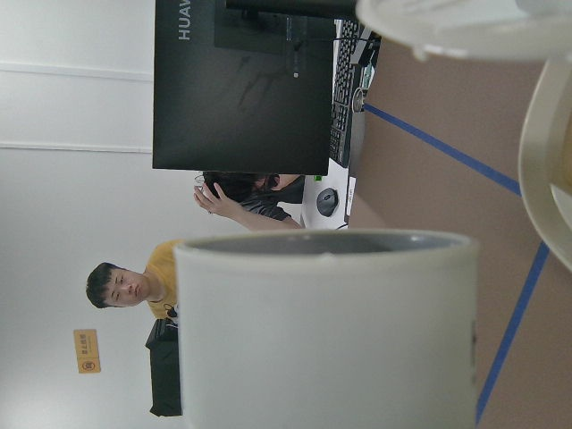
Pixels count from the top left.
- distance from camera to pixel (519, 88), in centimeters? Number only.
= 36.7
- Camera distance of pixel (256, 16), in centimeters? Number only.
= 72.8
- Give me the range from the camera to pixel (542, 272). Give it in centimeters. Number only.
= 33.9
- Guess how far pixel (197, 93) is from the lens. Give it in centimeters. Number only.
= 70.8
- Which is closer: pixel (395, 349), pixel (64, 73)?
= pixel (395, 349)
- Tell me the distance from the viewpoint to pixel (422, 189). Give it in centimeters. Number only.
= 52.0
